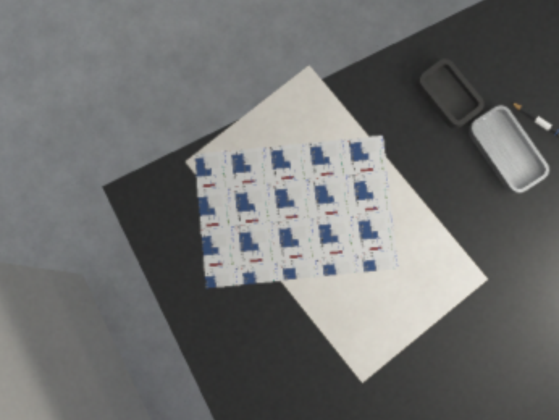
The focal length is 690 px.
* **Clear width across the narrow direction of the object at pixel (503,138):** 5.8 cm
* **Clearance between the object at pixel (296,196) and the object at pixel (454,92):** 9.2 cm
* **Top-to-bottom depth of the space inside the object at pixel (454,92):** 1.5 cm
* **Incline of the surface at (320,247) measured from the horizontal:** 0 degrees
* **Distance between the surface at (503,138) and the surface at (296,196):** 33.6 cm
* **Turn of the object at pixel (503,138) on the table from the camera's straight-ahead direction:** 36 degrees
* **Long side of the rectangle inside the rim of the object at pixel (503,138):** 12.3 cm
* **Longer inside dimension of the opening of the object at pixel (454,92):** 8.6 cm
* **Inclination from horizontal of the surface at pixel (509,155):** 0 degrees
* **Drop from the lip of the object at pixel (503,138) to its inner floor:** 1.6 cm
